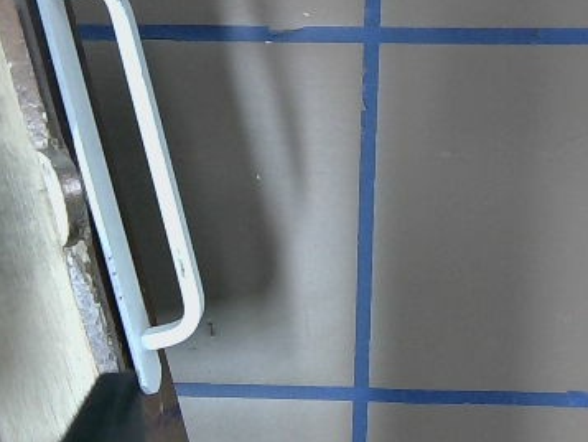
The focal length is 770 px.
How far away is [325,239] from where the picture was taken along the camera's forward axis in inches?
19.62

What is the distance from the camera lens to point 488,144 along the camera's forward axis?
478 millimetres

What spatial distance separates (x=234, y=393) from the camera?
0.526 meters

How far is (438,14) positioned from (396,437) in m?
0.280

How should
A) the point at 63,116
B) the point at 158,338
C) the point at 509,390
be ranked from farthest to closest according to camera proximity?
the point at 509,390
the point at 158,338
the point at 63,116

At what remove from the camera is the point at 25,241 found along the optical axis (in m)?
0.399

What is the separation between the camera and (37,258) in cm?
40.0

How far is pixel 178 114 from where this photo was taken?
48.6 cm

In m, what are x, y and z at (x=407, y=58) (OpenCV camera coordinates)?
(0.070, -0.100, 0.470)

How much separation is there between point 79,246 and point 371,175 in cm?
21.9

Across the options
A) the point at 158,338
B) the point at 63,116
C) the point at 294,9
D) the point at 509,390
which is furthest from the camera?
the point at 509,390

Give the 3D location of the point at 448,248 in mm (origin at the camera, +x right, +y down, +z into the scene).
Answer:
(100, 17, 494)

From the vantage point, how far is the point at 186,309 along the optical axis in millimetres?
343

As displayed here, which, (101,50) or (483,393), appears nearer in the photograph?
(101,50)

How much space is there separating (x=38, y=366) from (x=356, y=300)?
20.1 cm

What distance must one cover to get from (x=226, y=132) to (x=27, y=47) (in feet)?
0.640

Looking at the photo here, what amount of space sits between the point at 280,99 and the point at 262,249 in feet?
0.320

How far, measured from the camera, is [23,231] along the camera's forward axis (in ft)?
1.305

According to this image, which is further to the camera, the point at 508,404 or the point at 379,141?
the point at 508,404

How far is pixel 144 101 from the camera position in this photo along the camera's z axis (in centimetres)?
33.3

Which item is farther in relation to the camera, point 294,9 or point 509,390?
point 509,390

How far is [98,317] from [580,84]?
31.8cm

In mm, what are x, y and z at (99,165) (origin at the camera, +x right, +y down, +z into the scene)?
(-83, -24, 334)
